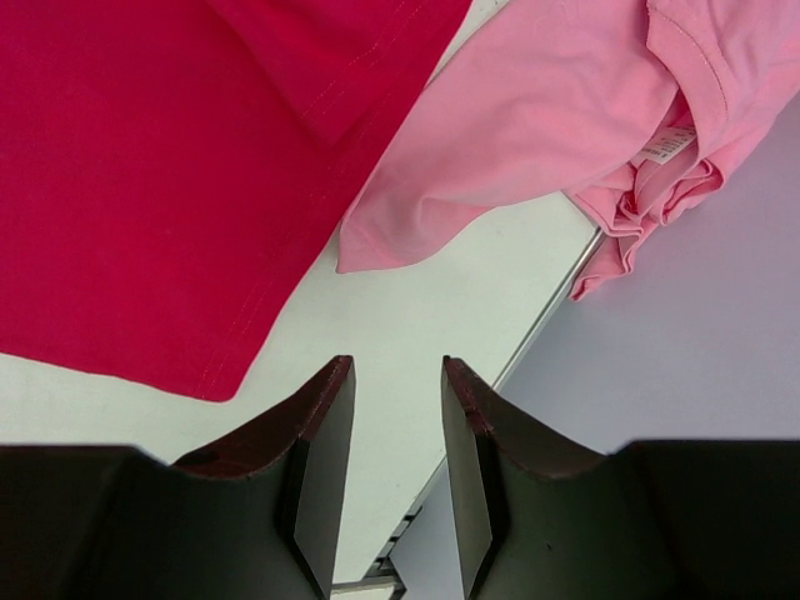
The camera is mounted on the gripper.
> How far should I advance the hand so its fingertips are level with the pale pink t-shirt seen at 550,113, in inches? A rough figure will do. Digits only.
7
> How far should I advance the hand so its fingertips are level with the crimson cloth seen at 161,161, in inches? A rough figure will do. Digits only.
4
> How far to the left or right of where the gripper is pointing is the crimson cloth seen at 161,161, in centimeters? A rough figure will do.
left: 11
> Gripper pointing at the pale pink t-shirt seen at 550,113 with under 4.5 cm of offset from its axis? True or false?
false
